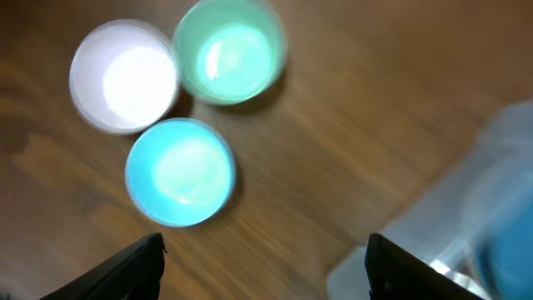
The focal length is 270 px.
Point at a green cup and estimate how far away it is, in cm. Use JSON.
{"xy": [231, 52], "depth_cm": 34.2}
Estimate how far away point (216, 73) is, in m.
0.343
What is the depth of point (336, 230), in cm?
35.1
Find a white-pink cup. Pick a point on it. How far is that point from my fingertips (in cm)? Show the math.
Where the fingertips would meet: at (264, 246), depth ≈ 9.5 cm
White-pink cup: at (123, 76), depth ≈ 34.0 cm
Ahead = object depth − fingertip depth = 34.0 − 9.5 = 24.5 cm
Right of the fingertips ≈ -18.0 cm
Down from the fingertips ≈ -12.8 cm
Straight-line distance = √(ahead² + right² + down²) = √(24.5² + (-18.0)² + (-12.8)²) = 33.0 cm
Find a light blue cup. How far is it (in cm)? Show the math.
Pixel: (179, 170)
Edge pixels: (137, 207), (223, 138)
Apparent span = √((223 − 137)² + (207 − 138)²) = 110 px
True span ≈ 13.2 cm
Depth = focal length × true span / apparent span = 270 × 13.2 / 110 = 32.4 cm
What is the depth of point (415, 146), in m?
0.348
